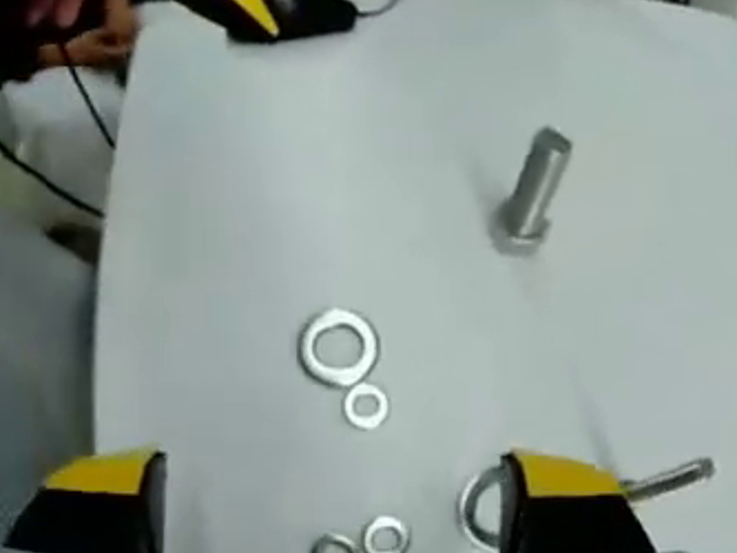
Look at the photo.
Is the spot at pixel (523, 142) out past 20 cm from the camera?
yes

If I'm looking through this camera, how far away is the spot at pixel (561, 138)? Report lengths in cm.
19.2

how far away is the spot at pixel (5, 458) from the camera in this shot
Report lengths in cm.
14.5

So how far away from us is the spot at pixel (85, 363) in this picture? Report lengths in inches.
8.1

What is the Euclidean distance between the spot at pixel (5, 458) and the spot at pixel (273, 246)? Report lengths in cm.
16.9

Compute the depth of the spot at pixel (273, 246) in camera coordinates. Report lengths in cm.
23.7

